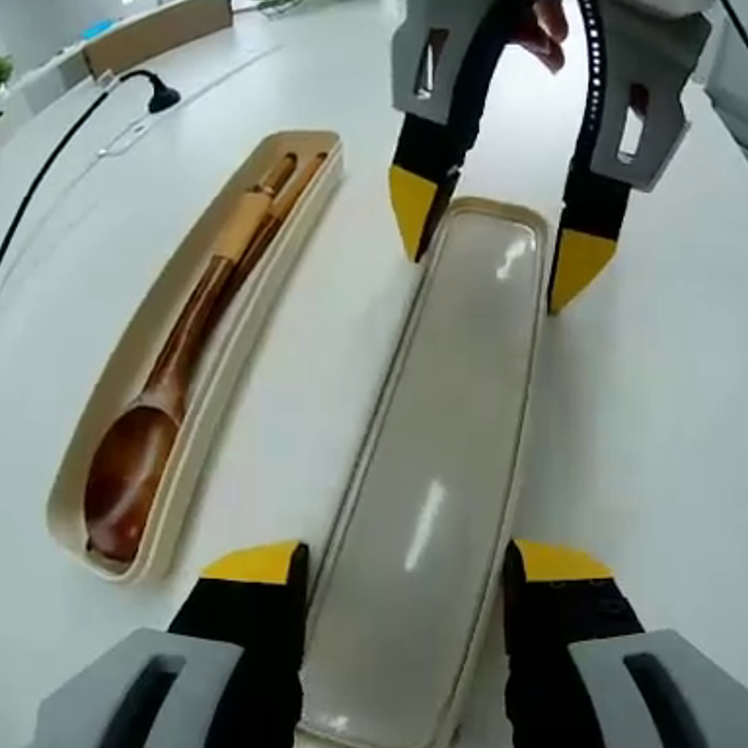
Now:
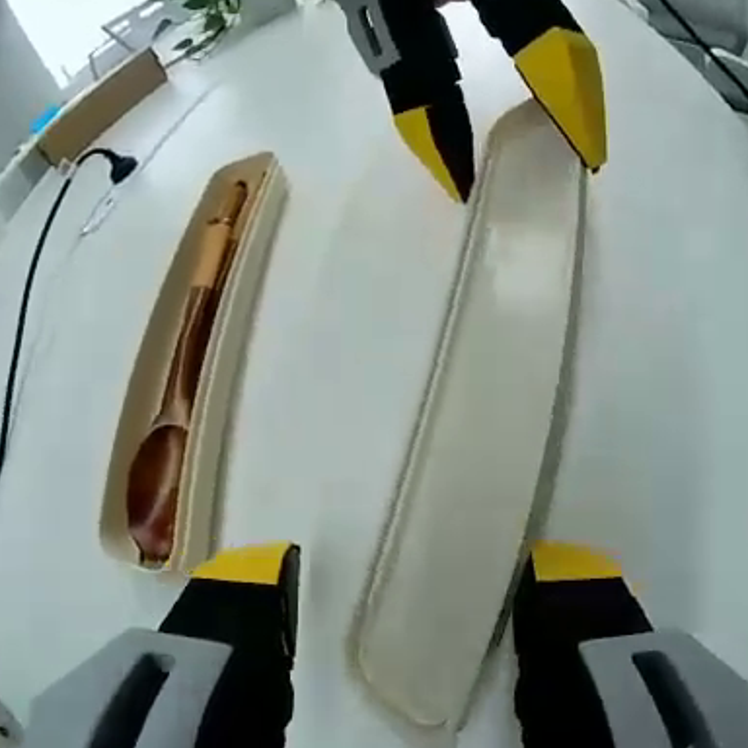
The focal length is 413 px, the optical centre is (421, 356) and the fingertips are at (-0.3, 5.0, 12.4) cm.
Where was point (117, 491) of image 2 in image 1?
[79, 464]
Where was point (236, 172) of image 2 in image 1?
[290, 143]
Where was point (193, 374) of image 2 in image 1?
[194, 356]
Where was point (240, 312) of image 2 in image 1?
[264, 302]
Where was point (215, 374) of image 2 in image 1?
[223, 368]
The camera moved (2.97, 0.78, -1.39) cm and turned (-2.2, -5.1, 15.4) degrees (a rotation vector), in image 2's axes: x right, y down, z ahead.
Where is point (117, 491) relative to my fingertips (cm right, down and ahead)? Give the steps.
Match in image 1: (79, 464)
Lens distortion: too large to triangulate
Estimated depth ≈ 13.6 cm
Right of the camera ≈ -13.2 cm
Down from the camera ≈ 5.9 cm
From the fingertips = (right, down, depth) - fingertips = (-13.2, 5.9, 13.6) - (-0.3, 5.0, 12.4) = (-12.9, 0.9, 1.2) cm
Between the fingers? no
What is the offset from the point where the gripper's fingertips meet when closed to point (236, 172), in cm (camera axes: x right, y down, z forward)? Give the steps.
Match in image 1: (290, 143)
Lens distortion: too large to triangulate
Estimated depth ≈ 23.3 cm
Right of the camera ≈ -12.2 cm
Down from the camera ≈ -12.1 cm
From the fingertips = (right, down, depth) - fingertips = (-12.2, -12.1, 23.3) - (-0.3, 5.0, 12.4) = (-11.9, -17.1, 10.9) cm
Between the fingers? no
